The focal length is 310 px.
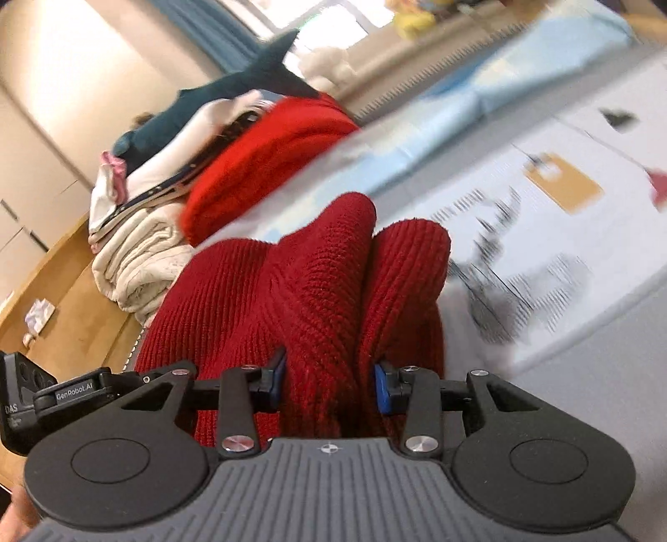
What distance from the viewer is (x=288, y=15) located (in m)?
1.519

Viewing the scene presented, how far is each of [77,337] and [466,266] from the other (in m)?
1.426

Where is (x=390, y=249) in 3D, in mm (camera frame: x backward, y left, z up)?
(-150, -29, 15)

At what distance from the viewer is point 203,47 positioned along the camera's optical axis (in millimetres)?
1403

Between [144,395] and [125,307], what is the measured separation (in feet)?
4.498

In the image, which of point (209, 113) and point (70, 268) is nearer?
point (209, 113)

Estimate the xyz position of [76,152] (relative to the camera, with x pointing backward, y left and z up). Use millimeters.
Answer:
(-1256, 1491, 748)

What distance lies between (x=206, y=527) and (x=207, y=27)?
7.120 ft

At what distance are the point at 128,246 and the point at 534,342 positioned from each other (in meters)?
1.240

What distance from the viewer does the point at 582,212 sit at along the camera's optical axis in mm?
251

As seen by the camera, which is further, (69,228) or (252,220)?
(69,228)

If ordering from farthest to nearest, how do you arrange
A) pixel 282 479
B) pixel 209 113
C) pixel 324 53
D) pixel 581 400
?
pixel 324 53 > pixel 209 113 > pixel 581 400 > pixel 282 479

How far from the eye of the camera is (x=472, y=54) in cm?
82.4

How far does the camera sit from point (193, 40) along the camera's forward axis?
1.367 m

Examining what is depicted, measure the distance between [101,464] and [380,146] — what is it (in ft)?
2.503

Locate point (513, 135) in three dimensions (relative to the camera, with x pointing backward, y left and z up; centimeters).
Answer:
(-41.6, -30.4, 24.2)

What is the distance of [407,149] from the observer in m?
0.601

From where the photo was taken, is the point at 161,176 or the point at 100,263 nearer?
the point at 161,176

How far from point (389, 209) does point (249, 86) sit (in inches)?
26.27

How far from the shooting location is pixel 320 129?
2.381 feet

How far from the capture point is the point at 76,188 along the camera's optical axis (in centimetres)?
131.1

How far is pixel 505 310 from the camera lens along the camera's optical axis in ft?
0.865

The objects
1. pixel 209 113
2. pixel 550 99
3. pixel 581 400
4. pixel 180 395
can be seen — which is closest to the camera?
pixel 180 395
